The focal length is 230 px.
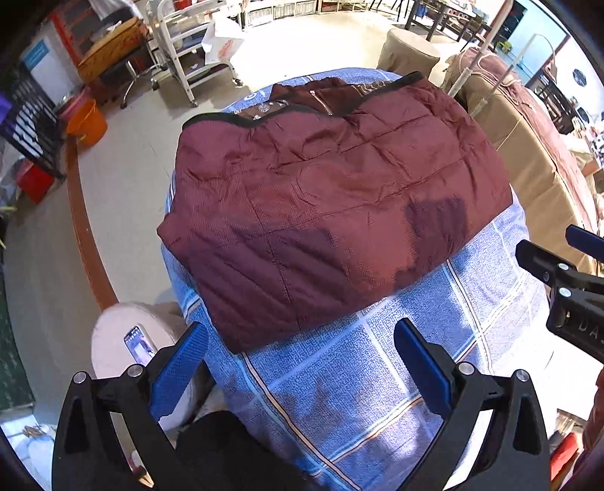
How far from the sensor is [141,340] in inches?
14.80

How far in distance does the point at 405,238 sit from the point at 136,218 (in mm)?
1256

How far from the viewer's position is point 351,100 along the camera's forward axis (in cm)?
30.8

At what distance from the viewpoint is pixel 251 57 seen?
1.336m

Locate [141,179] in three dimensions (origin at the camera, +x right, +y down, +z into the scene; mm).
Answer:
(-919, -422, 1049)

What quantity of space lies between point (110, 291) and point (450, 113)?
142.5 cm

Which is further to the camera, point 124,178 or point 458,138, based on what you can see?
point 124,178

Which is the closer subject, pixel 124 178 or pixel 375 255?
pixel 375 255

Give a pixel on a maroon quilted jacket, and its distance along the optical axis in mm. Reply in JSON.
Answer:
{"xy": [332, 196], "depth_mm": 233}

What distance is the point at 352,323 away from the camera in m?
0.285

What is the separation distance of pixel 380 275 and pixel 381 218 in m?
0.061

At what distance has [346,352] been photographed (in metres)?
0.275

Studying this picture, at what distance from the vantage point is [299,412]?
255mm

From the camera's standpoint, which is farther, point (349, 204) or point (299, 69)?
point (299, 69)

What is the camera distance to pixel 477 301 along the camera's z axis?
11.58 inches

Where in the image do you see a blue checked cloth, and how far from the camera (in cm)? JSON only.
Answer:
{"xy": [362, 378], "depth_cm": 26.7}

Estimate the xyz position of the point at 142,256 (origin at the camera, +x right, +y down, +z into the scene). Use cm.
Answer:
(-78.4, 1.7, 94.6)

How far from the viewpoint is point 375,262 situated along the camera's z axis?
232 millimetres

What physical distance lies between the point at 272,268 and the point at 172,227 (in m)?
0.117
